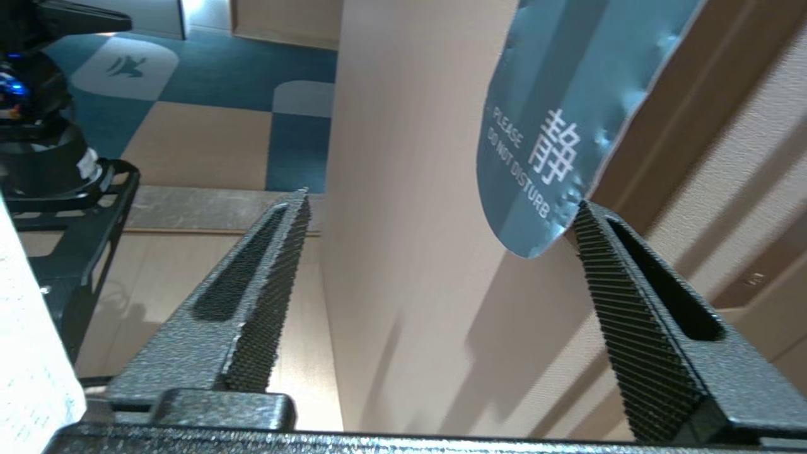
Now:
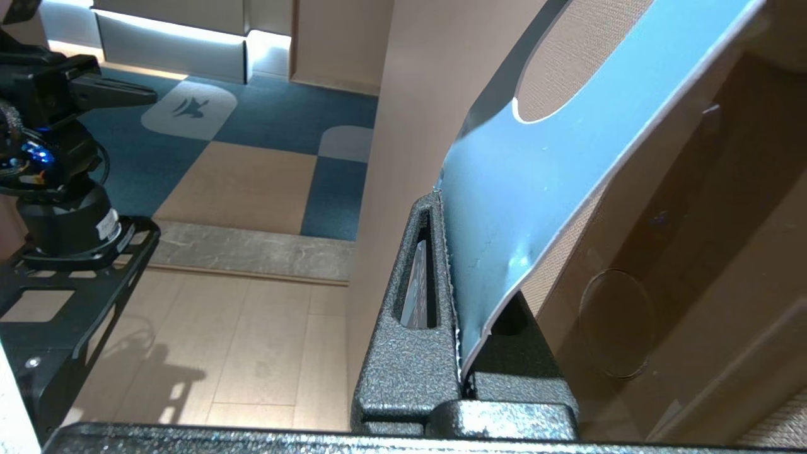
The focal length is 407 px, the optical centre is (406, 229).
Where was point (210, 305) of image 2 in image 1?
[182, 263]
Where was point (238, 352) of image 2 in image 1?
hidden
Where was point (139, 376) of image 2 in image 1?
[119, 335]
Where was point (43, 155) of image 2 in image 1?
[16, 87]
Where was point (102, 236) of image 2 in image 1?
[84, 175]
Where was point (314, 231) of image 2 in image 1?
[279, 186]
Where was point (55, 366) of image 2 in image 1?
[67, 292]
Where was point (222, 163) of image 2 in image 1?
[172, 123]
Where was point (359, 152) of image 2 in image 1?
[316, 107]
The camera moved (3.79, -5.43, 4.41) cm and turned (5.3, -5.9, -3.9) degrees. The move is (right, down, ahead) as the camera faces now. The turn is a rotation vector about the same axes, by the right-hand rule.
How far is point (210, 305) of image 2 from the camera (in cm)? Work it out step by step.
Match in image 1: (182, 263)
Lens distortion: small
Corrected for the turn = (182, 263) rotated by (-5.3, 5.9, 3.9) degrees = (229, 285)
Shift in y = 285 - 305 = -20 px
Pixels from centre = 285 - 229 = 56 px
Depth = (focal length · move down - pixels from centre · move ahead) / shift = (407 · (-5.43) - 56 · 4.41) / (-20) = (-2210.01 - 246.96) / (-20) = -2456.97 / (-20) = 122.8 cm
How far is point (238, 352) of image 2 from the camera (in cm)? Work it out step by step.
Match in image 1: hidden, so can't triangulate
Estimated depth ≈ 112.4 cm
